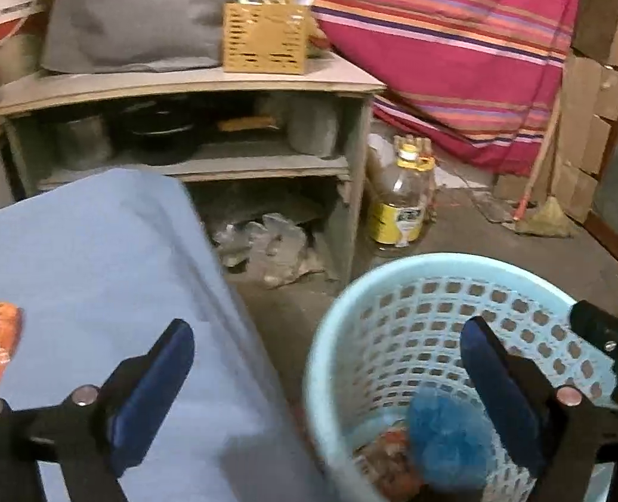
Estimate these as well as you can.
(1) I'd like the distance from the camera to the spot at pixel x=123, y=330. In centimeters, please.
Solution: 24.3 centimeters
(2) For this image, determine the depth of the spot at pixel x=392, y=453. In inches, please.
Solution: 12.6 inches
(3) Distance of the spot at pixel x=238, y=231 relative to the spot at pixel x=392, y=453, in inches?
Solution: 26.6 inches
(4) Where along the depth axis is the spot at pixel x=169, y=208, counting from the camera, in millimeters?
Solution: 399 millimeters
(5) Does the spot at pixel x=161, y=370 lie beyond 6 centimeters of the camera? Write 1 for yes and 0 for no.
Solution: 1
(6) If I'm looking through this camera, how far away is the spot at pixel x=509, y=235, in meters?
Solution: 1.266 meters
